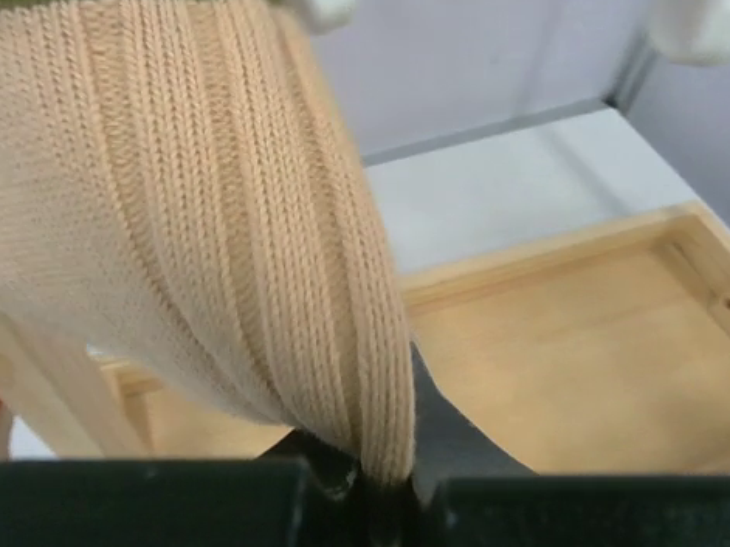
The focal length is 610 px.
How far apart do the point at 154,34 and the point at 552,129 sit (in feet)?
2.311

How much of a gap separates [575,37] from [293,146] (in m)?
0.693

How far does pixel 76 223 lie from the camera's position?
0.279 ft

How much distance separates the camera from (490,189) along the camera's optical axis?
0.652 m

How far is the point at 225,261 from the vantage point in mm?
81

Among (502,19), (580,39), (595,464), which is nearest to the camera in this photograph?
(595,464)

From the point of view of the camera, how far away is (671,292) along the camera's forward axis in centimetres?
58.0

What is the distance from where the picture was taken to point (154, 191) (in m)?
0.081

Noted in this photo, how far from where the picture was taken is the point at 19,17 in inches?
3.22

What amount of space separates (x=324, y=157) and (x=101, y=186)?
3.0cm

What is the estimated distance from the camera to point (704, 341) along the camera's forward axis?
0.549m

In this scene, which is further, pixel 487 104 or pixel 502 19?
pixel 487 104

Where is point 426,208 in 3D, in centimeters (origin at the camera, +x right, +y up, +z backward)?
(6.5, 6.7, -62.8)

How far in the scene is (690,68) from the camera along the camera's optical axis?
709mm

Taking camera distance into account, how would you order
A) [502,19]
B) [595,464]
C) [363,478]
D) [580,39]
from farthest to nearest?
[580,39] > [502,19] > [595,464] > [363,478]

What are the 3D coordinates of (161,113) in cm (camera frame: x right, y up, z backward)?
(-2.7, 2.1, -8.1)

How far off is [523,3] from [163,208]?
0.624 m

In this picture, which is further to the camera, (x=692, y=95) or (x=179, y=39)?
(x=692, y=95)

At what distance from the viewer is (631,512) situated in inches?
1.27

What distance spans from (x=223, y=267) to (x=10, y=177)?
0.109 feet

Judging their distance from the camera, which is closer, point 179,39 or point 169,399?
point 179,39

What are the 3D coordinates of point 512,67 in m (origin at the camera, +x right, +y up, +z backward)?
(0.166, 0.231, -0.676)

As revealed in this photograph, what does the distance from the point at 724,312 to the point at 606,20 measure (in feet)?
1.167
